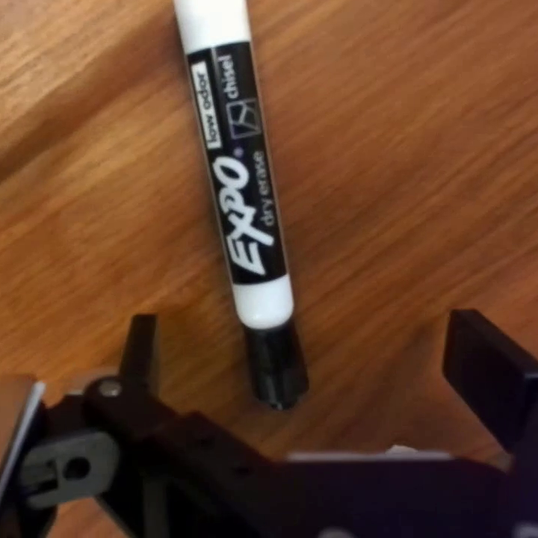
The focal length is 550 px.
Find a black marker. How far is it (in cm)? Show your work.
Position in the image: (247, 202)
Opposite edges: (215, 207), (276, 196)
Size in the image = sqrt((276 - 215)^2 + (207 - 196)^2) = 62 px
True size ≈ 1.7 cm
Depth = focal length * true size / size in the image = 550 * 1.7 / 62 = 15.1 cm
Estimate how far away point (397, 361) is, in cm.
17.0
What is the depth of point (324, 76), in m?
0.149
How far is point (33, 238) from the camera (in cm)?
16.0
